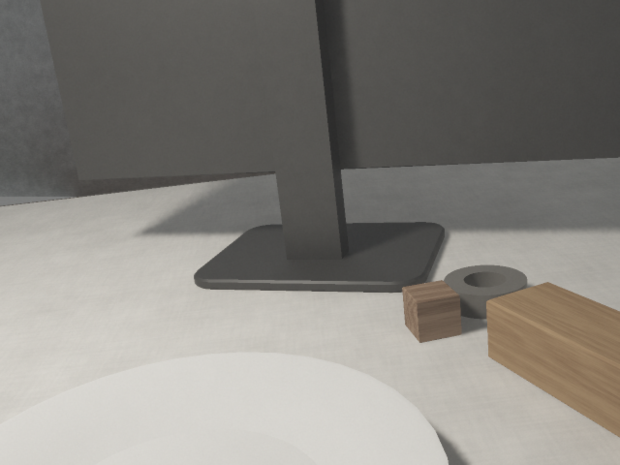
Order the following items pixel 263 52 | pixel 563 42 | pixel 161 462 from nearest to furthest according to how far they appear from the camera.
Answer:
pixel 161 462
pixel 563 42
pixel 263 52

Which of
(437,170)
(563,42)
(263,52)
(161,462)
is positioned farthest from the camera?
(437,170)

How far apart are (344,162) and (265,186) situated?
38.6cm

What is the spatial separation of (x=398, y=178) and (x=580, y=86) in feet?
1.381

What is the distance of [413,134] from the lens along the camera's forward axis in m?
0.606

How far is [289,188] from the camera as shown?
0.630 meters

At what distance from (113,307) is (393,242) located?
0.881ft

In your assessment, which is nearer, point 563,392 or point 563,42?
point 563,392

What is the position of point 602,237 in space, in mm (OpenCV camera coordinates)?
(274, 5, 642)

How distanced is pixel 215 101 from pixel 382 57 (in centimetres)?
16.7

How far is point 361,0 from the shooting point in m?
0.583

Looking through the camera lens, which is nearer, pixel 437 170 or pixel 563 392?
pixel 563 392

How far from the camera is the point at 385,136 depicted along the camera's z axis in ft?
2.014

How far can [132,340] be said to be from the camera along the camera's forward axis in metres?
0.541

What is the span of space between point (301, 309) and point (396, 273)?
8.9cm

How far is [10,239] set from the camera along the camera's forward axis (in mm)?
881

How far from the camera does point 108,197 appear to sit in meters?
1.060

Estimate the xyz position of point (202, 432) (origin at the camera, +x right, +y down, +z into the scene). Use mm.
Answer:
(-62, 116, 397)

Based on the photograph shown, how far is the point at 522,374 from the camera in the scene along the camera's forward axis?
0.419m

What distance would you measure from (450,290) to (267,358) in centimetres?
14.2

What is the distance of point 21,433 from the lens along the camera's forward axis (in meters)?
0.388

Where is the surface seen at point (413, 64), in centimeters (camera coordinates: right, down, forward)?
(8.8, -14.4, 58.7)

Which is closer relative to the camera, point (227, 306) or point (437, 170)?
point (227, 306)
